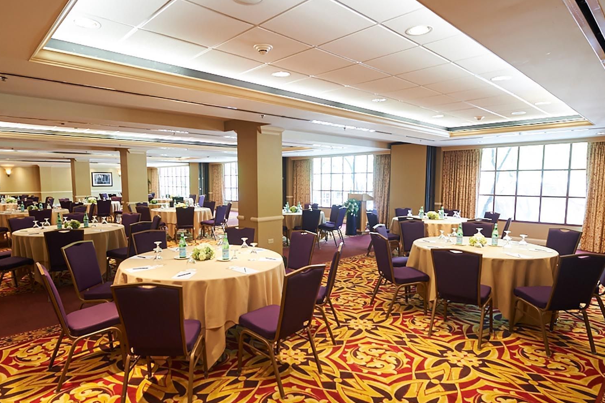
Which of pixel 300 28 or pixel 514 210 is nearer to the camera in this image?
pixel 300 28

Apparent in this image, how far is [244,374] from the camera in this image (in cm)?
302

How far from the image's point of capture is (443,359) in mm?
3402

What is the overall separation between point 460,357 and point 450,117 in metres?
5.68

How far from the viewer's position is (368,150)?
13048 millimetres

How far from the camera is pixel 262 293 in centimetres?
329

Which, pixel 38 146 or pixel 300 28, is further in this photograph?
pixel 38 146

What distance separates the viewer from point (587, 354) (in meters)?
3.56

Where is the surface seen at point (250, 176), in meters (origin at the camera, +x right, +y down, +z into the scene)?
(-1.05, -0.48, 7.38)

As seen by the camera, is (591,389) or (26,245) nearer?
(591,389)

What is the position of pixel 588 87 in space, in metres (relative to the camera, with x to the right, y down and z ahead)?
(3.09, -1.23, 4.23)

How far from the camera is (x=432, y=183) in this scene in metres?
11.5

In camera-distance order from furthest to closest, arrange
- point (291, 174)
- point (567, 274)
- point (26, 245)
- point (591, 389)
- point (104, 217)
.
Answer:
point (291, 174) > point (104, 217) > point (26, 245) > point (567, 274) > point (591, 389)

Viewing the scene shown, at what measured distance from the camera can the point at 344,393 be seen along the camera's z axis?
2.80 metres

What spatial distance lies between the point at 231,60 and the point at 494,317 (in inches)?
170

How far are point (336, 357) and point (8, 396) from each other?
2651mm

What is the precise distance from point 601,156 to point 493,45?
8141 millimetres

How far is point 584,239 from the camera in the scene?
9.23m

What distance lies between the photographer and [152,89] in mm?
4368

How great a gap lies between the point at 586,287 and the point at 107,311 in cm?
439

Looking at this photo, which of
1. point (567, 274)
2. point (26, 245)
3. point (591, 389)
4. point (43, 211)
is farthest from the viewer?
point (43, 211)

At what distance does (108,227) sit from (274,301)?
14.4ft

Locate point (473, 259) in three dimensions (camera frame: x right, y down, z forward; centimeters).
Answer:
(165, 57, 365)
